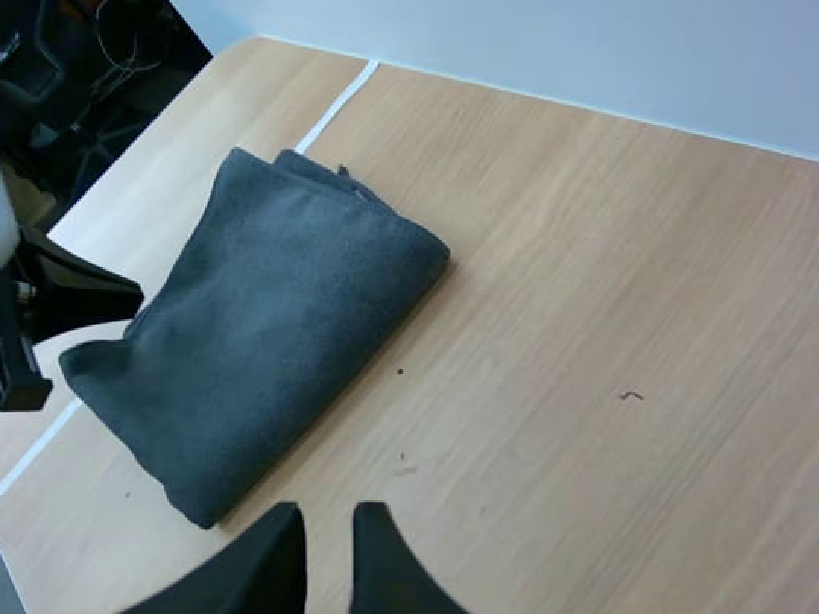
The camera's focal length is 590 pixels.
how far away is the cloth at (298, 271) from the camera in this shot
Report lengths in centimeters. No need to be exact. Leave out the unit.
34
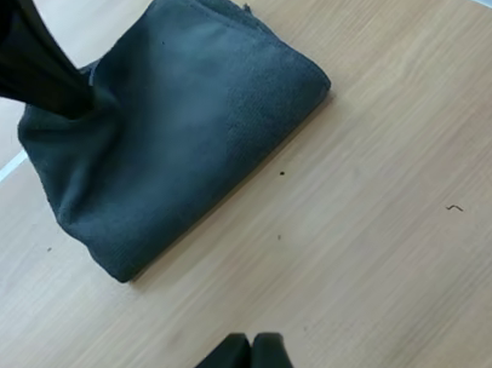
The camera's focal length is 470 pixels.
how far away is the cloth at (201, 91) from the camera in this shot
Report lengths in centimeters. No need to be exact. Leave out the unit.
34
